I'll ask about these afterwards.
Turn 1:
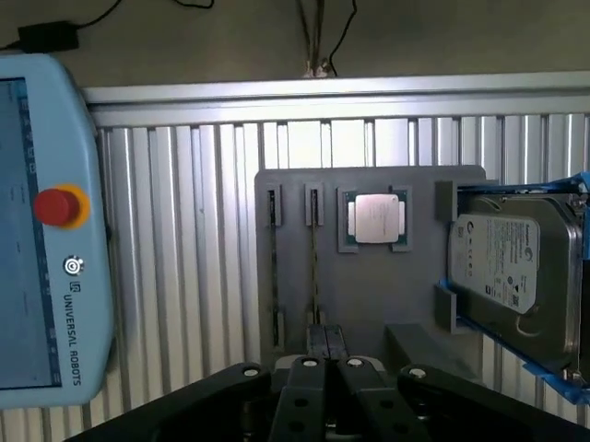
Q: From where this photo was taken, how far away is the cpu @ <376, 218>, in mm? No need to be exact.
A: 313
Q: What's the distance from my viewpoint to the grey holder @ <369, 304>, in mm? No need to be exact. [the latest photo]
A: 331
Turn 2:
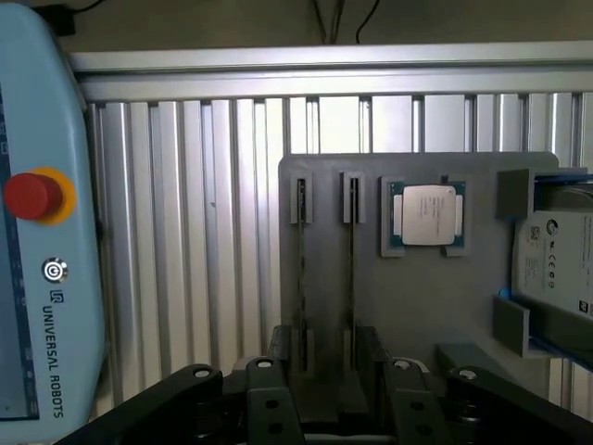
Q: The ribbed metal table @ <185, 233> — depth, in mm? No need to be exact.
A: 284
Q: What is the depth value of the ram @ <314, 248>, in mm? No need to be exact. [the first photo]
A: 326
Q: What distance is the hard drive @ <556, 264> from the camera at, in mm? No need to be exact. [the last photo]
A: 222
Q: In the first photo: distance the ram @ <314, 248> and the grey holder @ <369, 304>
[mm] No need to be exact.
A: 72
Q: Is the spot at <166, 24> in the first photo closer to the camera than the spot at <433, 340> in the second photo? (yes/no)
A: No
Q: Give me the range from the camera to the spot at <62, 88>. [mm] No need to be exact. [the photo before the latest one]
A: 290
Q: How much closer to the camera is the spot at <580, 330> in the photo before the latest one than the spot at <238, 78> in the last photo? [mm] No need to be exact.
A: 93
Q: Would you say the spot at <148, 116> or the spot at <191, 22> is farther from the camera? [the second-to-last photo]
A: spot at <191, 22>
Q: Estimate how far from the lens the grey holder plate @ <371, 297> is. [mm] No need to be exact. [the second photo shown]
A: 274
